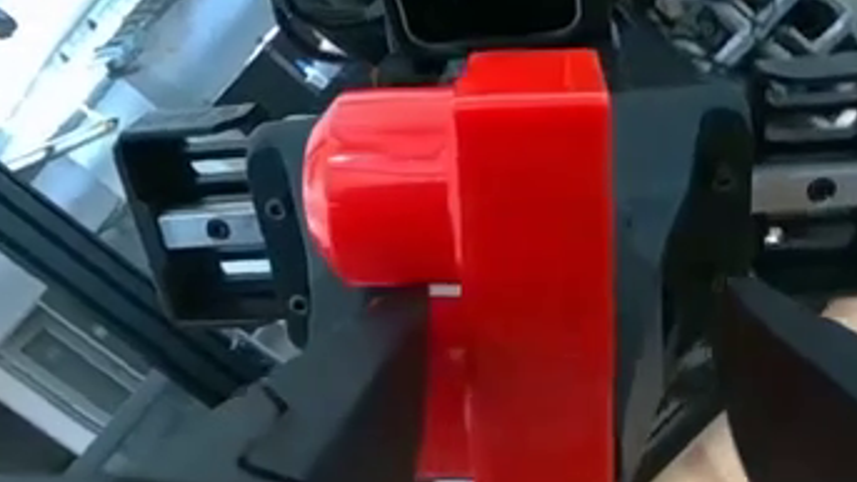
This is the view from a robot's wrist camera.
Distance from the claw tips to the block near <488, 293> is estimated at 1.6 cm.
